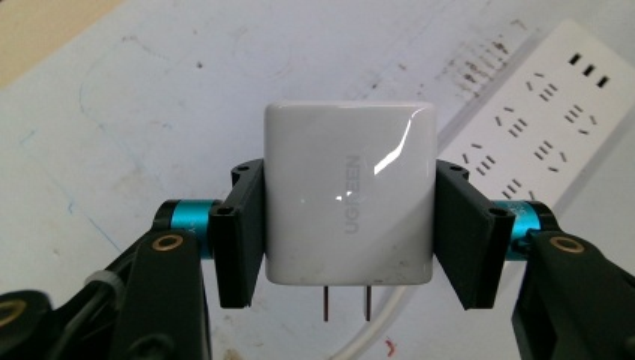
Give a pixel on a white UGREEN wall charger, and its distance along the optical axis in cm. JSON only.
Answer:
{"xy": [348, 200], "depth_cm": 9.0}

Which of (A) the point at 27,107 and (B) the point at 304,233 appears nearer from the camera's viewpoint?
(B) the point at 304,233

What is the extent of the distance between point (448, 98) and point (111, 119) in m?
0.281

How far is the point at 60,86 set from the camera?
0.265 m

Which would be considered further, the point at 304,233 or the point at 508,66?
the point at 508,66

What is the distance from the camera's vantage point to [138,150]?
25.6 centimetres

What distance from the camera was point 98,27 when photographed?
278mm

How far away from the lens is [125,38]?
0.909ft

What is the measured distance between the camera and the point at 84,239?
23.9 cm

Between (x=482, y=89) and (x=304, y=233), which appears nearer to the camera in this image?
(x=304, y=233)

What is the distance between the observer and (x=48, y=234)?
0.239 metres

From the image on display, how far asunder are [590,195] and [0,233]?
1.520 feet

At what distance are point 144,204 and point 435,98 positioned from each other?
0.827 feet

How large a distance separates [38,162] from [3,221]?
0.048 m

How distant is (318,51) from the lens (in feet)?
0.931

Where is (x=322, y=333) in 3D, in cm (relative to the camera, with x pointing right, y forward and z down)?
(0.4, 23.5, 11.1)

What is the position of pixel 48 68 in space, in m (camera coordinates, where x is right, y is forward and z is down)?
(-0.223, 0.268, -0.093)

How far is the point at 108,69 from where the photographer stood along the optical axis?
0.885ft
